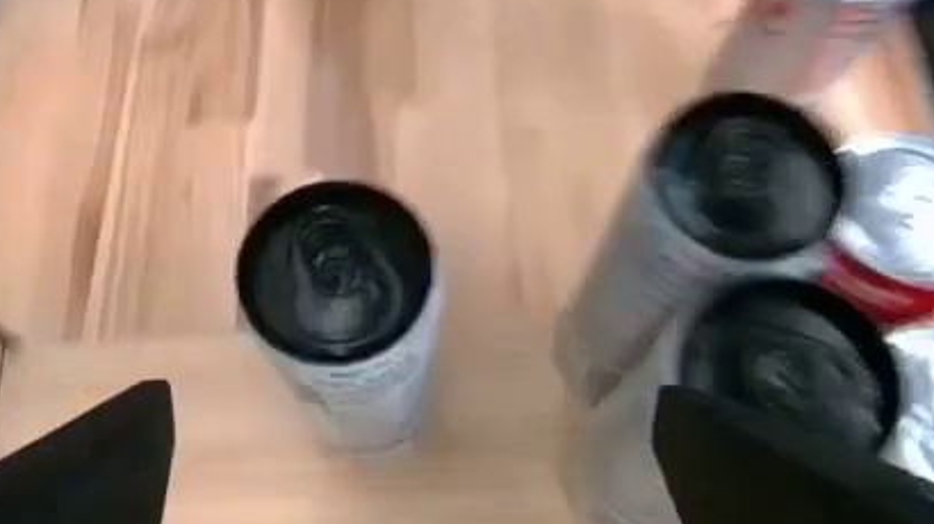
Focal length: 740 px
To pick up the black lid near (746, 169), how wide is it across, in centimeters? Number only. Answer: 5.1
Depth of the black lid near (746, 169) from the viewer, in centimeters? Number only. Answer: 20.6
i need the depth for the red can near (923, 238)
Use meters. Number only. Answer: 0.228
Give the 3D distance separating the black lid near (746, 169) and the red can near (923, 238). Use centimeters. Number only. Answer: 7.2
